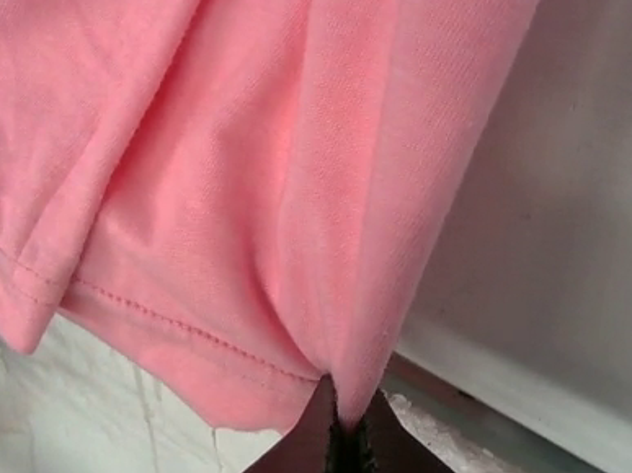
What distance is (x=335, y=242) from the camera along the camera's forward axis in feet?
0.373

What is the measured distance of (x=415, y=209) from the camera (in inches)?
3.89

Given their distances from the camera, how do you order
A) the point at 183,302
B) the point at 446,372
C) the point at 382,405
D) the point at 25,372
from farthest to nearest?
the point at 25,372
the point at 446,372
the point at 183,302
the point at 382,405

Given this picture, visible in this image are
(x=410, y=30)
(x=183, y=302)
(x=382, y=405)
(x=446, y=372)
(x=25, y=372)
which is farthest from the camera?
(x=25, y=372)

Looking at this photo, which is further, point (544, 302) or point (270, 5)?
point (544, 302)

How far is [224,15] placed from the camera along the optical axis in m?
0.134

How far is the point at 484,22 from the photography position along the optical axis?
0.296 ft

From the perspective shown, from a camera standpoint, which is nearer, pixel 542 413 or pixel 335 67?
pixel 335 67

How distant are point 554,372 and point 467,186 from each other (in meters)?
0.052

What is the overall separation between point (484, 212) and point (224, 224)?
6.1cm

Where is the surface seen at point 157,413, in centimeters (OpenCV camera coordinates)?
(-6.6, 7.4, 26.7)

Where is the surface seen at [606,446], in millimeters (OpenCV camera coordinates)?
(74, 53, 153)

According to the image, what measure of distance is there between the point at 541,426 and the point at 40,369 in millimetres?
261

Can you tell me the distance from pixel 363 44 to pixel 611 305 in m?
0.081

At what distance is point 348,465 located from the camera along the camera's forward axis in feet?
0.366

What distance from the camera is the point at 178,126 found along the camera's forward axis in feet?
0.462

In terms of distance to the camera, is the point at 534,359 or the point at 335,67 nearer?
the point at 335,67

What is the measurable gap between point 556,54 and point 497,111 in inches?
0.67

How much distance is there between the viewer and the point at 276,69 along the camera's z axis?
4.98 inches

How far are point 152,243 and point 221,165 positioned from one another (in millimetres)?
26

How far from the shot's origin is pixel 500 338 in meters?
0.161

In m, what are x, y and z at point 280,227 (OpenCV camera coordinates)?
(-0.007, -0.002, 0.124)

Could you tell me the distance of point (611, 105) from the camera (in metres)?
0.125
